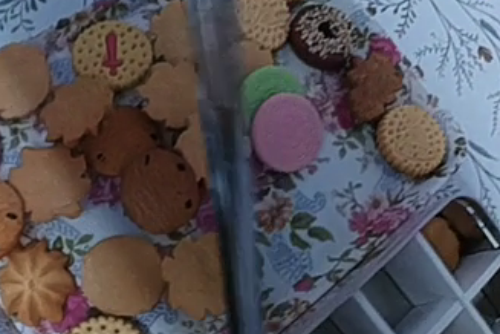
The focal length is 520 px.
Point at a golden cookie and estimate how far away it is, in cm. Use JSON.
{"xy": [123, 267], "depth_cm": 24.8}
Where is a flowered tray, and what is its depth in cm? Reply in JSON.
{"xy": [332, 215], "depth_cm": 30.2}
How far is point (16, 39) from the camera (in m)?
0.264
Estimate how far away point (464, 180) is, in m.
0.346
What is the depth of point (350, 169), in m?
0.314
